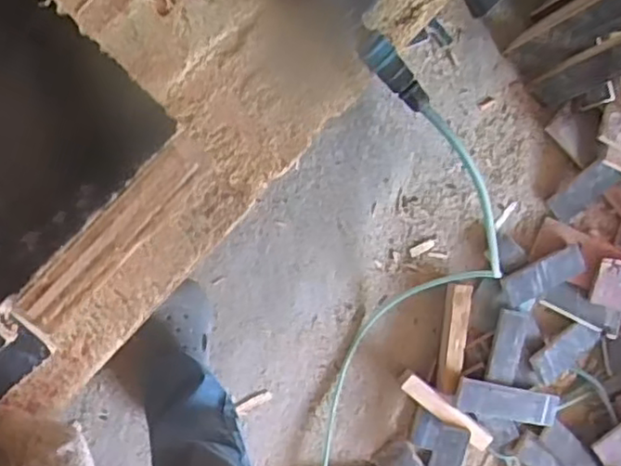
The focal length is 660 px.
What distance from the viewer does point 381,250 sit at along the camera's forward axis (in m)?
1.272

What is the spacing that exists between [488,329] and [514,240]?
0.181 m

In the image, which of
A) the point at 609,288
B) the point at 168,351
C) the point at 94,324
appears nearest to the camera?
the point at 94,324

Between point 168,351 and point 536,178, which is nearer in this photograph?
point 168,351

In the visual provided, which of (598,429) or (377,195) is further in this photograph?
(598,429)

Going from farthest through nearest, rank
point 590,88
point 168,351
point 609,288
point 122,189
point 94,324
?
point 609,288 → point 590,88 → point 168,351 → point 94,324 → point 122,189

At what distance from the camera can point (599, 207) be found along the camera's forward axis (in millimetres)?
1360

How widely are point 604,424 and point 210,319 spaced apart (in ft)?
2.773

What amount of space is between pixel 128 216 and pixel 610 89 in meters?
1.245

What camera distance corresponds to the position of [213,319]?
3.922ft

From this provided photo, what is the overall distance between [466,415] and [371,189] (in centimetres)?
47.9

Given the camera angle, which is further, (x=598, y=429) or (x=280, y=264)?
(x=598, y=429)

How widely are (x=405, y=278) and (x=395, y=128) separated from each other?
11.35 inches

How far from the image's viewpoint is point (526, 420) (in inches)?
53.02

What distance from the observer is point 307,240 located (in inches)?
48.84

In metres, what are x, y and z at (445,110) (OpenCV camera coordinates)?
(0.258, -0.236, 1.277)

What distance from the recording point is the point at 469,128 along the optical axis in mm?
1289

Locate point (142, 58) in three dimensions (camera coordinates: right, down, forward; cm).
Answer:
(-13.6, -14.2, 53.1)

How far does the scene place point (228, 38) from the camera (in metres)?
0.548

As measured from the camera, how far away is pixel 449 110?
1.275 metres

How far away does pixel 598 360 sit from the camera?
4.614 ft

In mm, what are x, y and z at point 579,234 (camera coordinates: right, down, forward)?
(528, 3, 1316)

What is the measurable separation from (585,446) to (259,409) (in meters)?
0.691
